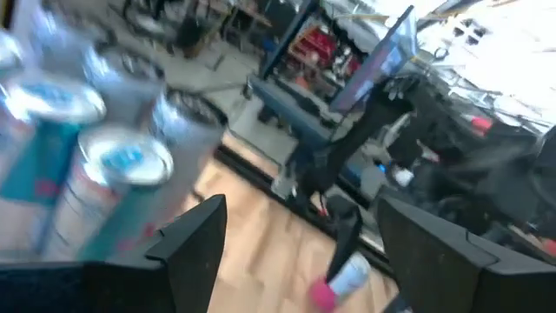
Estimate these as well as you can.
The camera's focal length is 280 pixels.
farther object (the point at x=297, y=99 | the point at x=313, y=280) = The point at x=297, y=99.
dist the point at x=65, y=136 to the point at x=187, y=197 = 4.2 inches.
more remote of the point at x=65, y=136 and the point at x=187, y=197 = The point at x=187, y=197.
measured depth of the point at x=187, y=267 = 2.7 inches.
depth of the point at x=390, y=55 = 40.4 inches.
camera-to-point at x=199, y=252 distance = 2.9 inches.
